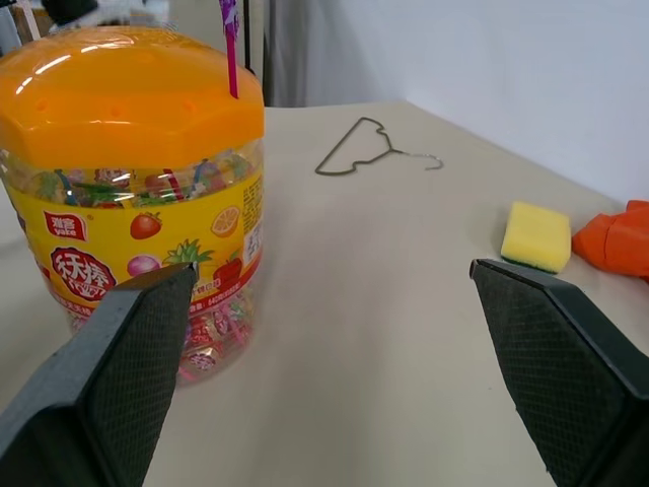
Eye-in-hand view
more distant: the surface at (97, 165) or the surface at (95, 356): the surface at (97, 165)
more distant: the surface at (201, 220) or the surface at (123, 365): the surface at (201, 220)
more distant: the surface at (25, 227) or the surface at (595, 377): the surface at (25, 227)
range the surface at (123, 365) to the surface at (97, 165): 14.8cm
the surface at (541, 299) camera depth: 7.4cm
